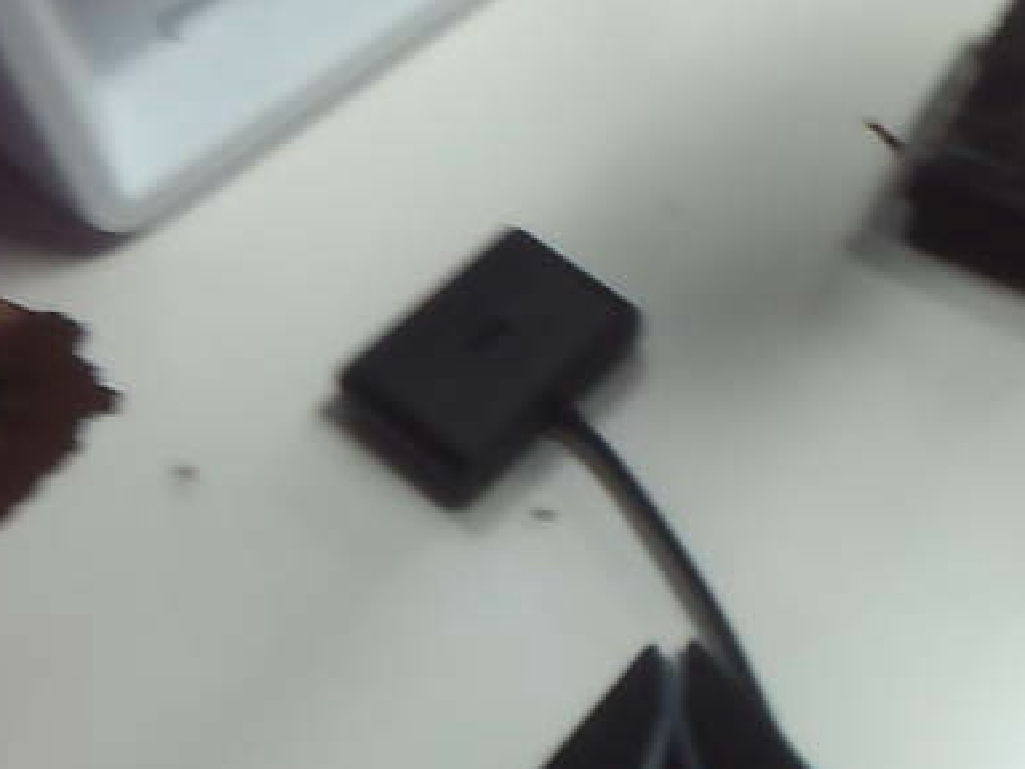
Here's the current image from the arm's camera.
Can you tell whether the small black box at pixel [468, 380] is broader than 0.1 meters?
No
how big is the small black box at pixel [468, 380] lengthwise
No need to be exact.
Measured end to end, the small black box at pixel [468, 380] is approximately 0.08 meters.
